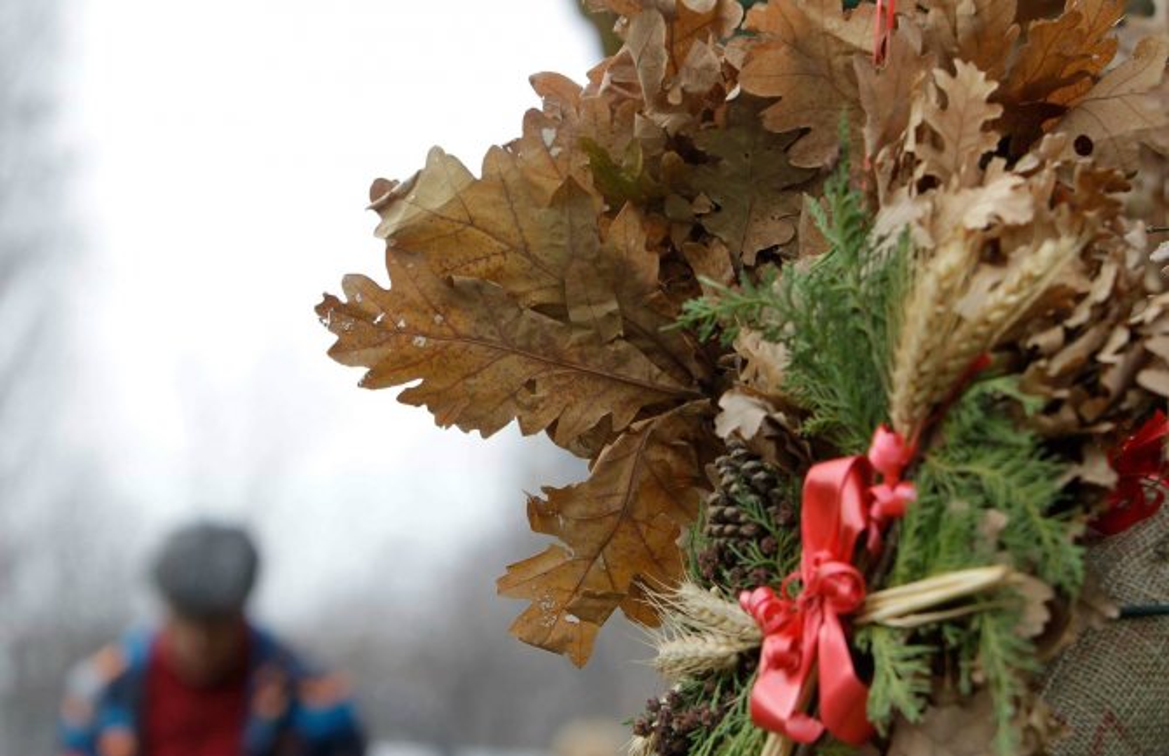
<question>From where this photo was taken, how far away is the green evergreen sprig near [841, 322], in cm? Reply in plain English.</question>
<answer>Along the camera's viewing axis, the green evergreen sprig near [841, 322] is 88.0cm out.</answer>
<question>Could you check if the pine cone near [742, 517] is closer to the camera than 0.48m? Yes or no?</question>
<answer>No.</answer>
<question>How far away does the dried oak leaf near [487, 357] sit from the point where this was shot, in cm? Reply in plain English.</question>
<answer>Relative to the camera, the dried oak leaf near [487, 357] sits at a depth of 97.4cm.</answer>
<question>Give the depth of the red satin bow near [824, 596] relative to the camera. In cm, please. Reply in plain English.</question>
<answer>The z-distance from the camera to the red satin bow near [824, 596] is 86.8cm.</answer>
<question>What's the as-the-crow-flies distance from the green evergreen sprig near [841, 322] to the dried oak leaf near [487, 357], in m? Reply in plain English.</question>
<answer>The real-world distance between the green evergreen sprig near [841, 322] and the dried oak leaf near [487, 357] is approximately 0.156m.</answer>
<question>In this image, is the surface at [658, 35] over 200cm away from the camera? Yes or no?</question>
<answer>No.</answer>
